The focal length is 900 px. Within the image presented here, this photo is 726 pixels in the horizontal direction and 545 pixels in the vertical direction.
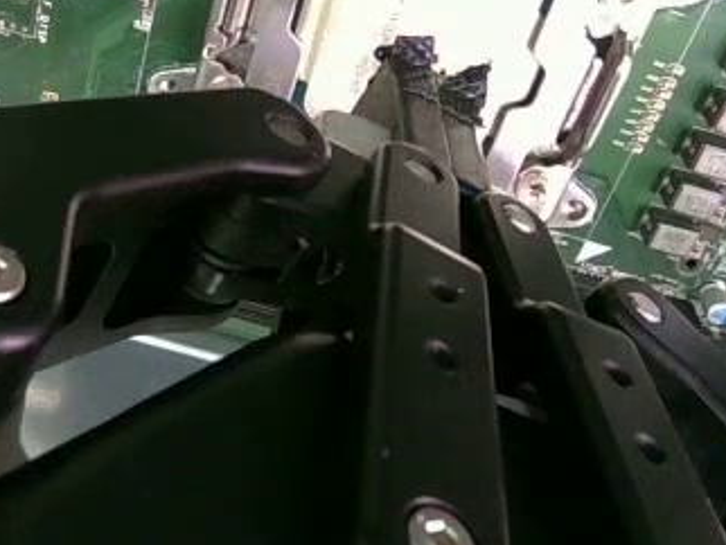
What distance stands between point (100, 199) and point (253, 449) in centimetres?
2.9

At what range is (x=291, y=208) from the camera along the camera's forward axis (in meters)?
0.108

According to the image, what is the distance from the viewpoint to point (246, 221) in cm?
10.6

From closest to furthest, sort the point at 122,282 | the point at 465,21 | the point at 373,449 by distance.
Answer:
1. the point at 373,449
2. the point at 122,282
3. the point at 465,21

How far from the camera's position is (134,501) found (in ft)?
0.215

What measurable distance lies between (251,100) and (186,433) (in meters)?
0.052

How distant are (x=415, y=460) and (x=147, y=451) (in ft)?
0.067

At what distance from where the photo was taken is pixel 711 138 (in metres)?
0.187

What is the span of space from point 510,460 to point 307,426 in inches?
0.83

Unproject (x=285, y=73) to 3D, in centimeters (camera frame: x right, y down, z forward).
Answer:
(-1.6, -4.1, 18.0)

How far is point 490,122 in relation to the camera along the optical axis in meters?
0.183

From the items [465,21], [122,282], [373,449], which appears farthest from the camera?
[465,21]

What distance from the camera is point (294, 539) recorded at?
6.9 cm

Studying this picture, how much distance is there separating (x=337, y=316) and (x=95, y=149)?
3.2cm

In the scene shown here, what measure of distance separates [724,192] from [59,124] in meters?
0.156

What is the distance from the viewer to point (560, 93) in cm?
17.9

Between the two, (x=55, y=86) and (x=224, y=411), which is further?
(x=55, y=86)

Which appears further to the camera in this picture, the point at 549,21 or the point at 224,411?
the point at 549,21

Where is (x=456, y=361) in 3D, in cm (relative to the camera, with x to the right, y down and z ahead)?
(0.9, 0.8, 8.4)

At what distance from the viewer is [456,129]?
14.6cm

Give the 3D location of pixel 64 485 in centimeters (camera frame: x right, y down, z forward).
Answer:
(-2.1, 1.5, 6.4)

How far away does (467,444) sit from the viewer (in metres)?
0.074
